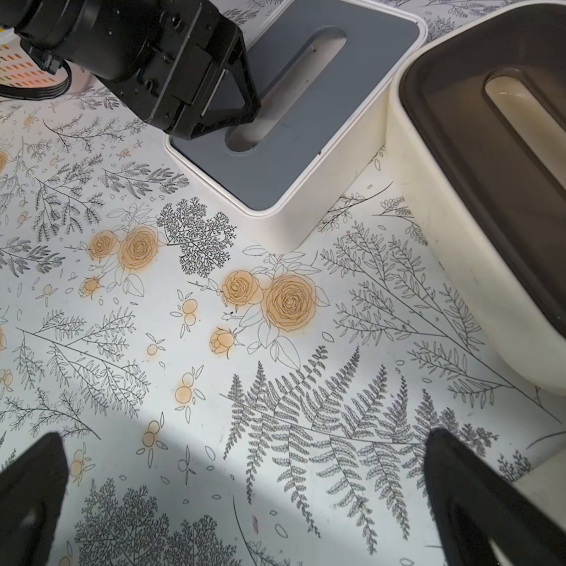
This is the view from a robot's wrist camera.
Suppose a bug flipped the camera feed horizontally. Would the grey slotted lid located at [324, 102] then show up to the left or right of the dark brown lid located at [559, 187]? Right
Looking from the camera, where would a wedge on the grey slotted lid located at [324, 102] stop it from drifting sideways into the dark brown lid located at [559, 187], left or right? Right
